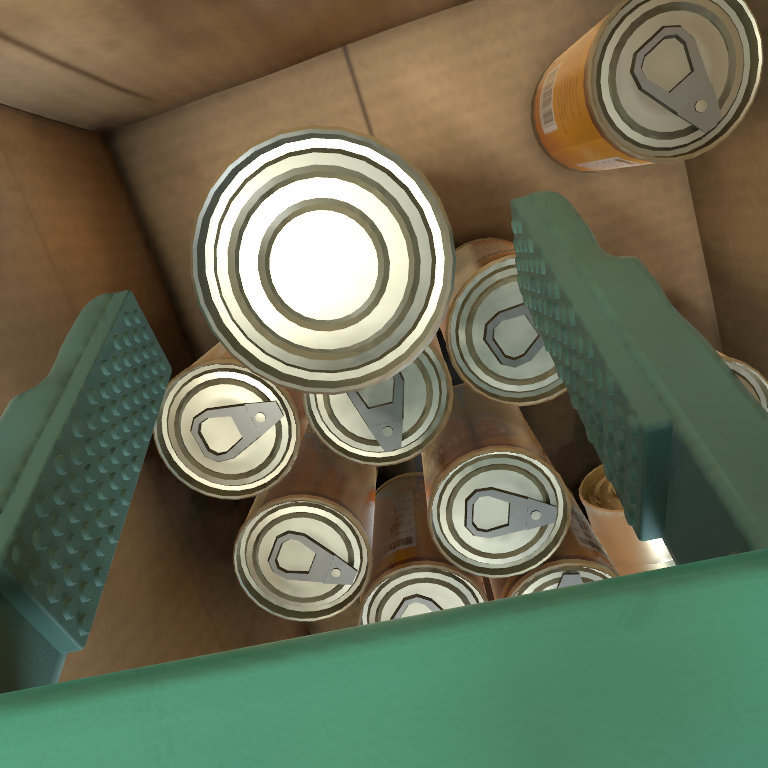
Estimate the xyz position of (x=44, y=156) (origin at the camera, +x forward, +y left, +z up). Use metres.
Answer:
(0.233, 0.121, 0.081)

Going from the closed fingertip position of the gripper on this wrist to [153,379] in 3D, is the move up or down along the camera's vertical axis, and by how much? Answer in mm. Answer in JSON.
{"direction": "down", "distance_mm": 22}

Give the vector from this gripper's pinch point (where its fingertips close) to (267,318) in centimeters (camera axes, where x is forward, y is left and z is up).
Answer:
(-0.9, 1.2, -0.9)

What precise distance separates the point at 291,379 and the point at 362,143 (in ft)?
0.162

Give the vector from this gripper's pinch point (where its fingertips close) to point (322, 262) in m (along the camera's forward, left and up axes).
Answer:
(-0.012, 0.000, 0.002)

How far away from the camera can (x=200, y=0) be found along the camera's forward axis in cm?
19.1

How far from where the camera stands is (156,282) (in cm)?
29.7

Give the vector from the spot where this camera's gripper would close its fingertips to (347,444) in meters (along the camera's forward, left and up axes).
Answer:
(0.094, 0.001, -0.045)

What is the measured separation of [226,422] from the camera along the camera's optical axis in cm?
23.5

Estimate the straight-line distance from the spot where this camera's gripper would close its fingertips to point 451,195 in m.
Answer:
0.168

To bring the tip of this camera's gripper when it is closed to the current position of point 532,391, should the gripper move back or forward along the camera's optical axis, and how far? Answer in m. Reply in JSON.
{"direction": "forward", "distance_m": 0.088}

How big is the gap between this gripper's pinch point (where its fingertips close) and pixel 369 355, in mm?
20

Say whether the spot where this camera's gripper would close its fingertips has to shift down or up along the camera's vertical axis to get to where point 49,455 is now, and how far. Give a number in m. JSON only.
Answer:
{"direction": "down", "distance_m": 0.033}

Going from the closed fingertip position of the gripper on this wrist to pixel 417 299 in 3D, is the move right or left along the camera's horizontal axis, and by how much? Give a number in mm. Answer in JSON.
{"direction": "right", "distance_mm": 19}

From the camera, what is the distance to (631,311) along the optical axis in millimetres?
92

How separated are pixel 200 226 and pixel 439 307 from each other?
5.0 centimetres

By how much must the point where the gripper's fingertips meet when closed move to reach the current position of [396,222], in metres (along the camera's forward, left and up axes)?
(-0.015, -0.014, 0.009)

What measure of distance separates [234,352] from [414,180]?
50mm

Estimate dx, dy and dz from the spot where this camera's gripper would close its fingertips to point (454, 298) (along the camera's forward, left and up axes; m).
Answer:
(0.075, -0.036, 0.006)

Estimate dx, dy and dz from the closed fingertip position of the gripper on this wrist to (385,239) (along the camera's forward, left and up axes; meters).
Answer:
(-0.014, -0.012, 0.006)
